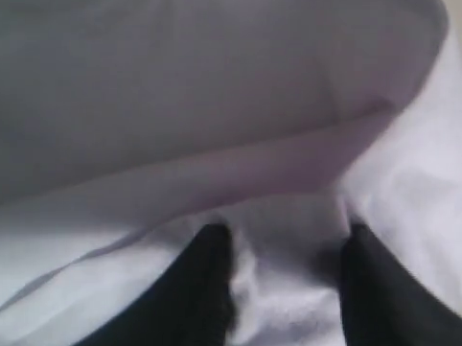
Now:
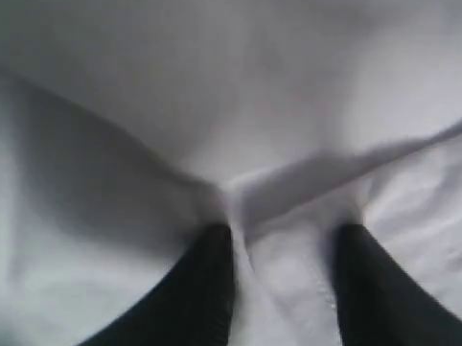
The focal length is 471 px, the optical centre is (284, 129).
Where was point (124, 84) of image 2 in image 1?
out of view
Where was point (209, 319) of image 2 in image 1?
on the gripper
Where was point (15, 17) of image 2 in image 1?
out of view
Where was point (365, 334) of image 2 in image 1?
on the gripper
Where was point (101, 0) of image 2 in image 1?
out of view
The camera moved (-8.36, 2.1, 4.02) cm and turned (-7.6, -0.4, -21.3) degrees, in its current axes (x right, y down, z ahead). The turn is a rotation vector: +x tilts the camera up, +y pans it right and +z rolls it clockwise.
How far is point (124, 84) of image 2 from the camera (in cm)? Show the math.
Match in image 1: out of view, so can't triangulate
Depth by eye ≈ 10.6 cm
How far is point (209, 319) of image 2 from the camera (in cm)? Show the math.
Match in image 1: it moves with the camera, so can't triangulate
Depth by eye ≈ 9.1 cm
